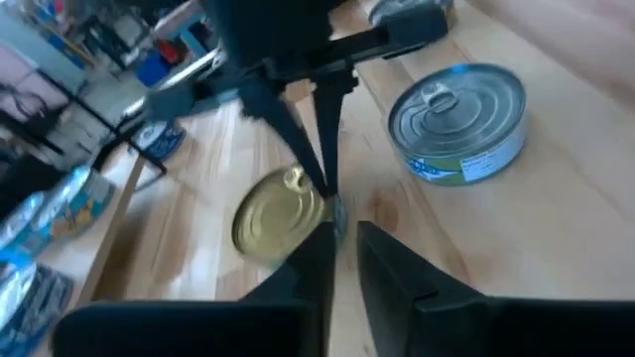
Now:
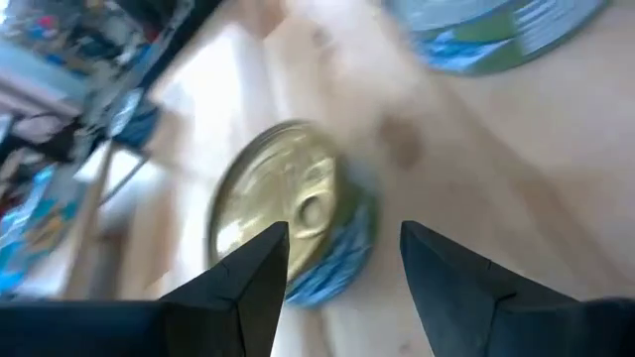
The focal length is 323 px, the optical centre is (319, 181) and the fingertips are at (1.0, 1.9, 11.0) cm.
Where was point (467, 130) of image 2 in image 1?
[425, 217]
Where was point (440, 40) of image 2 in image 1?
[417, 161]
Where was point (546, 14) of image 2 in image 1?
[479, 163]
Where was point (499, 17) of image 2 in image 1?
[453, 160]
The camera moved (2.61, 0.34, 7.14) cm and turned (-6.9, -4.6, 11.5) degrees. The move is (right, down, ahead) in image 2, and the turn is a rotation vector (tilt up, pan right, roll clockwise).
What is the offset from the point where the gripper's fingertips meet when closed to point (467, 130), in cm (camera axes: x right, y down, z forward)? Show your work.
In image 1: (425, 217)
Lens distortion: small
Without the rotation = (425, 217) rotated by (6.9, 4.6, -11.5) degrees = (455, 154)
Disparity in y = 154 − 130 = 24 px
Pixels from centre = 154 − 181 = -27 px
Depth = (focal length × move down − pixels from centre × move ahead) / disparity = (323 × 0.34 − (-27) × 7.14) / 24 = (109.82 − (-192.78)) / 24 = 302.6 / 24 = 12.6 cm
Right of the camera = (x − centre x) × depth / focal length = (467 − 319) × 12.6 / 323 = 5.8 cm
Down from the camera = (y − centre y) × depth / focal length = (130 − 181) × 12.6 / 323 = -2.0 cm
From the fingertips = (right, down, depth) − fingertips = (5.8, -2.0, 12.6) − (1.0, 1.9, 11.0) = (4.8, -3.9, 1.6) cm
If I closed now, would that point be between the fingertips? no
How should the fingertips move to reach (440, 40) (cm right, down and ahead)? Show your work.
In image 1: (417, 161)
Lens distortion: small
Without the rotation = (417, 161) rotated by (6.9, 4.6, -11.5) degrees = (438, 98)
Disparity in y = 98 − 40 = 58 px
Pixels from centre = 98 − 181 = -83 px
Depth = (focal length × move down − pixels from centre × move ahead) / disparity = (323 × 0.34 − (-83) × 7.14) / 58 = (109.82 − (-592.62)) / 58 = 702.44 / 58 = 12.1 cm
Right of the camera = (x − centre x) × depth / focal length = (440 − 319) × 12.1 / 323 = 4.5 cm
Down from the camera = (y − centre y) × depth / focal length = (40 − 181) × 12.1 / 323 = -5.3 cm
From the fingertips = (right, down, depth) − fingertips = (4.5, -5.3, 12.1) − (1.0, 1.9, 11.0) = (3.5, -7.2, 1.1) cm
If I closed now, would that point be between the fingertips? no
